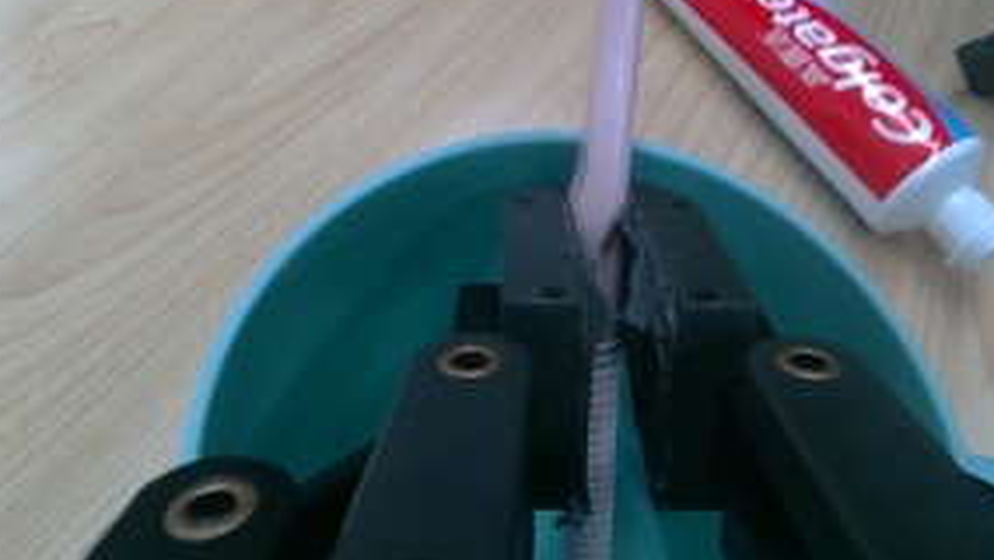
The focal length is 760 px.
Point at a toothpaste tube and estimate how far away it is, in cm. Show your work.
Position in the image: (887, 145)
Edge pixels: (767, 113), (851, 29)
Span in the image = √((851 - 767)² + (113 - 29)²) = 119 px
Physical span ≈ 3.4 cm
Depth = focal length × physical span / span in the image = 760 × 3.4 / 119 = 21.7 cm
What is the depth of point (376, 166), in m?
0.222
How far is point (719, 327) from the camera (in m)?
0.081
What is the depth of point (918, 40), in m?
0.286
